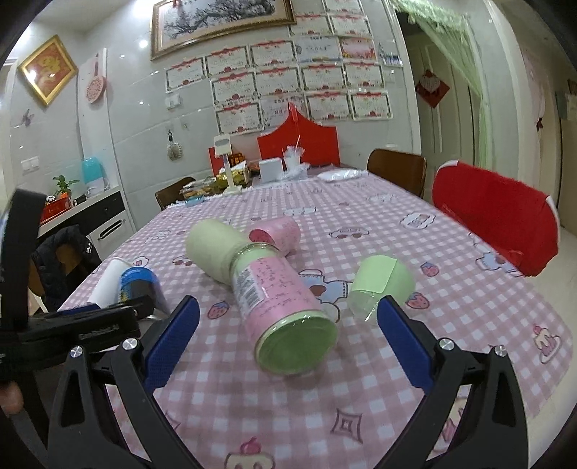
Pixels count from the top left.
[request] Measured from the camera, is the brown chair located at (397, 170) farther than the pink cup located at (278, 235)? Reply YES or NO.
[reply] YES.
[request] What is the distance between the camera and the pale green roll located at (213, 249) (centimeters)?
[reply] 26.9 centimeters.
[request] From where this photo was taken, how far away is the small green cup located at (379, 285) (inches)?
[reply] Looks like 6.8 inches.
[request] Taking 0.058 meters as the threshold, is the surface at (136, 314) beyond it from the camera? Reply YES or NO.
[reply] YES.
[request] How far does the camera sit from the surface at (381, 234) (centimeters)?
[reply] It's 35.9 centimeters away.
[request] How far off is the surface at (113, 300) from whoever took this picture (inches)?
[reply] Looks like 8.9 inches.
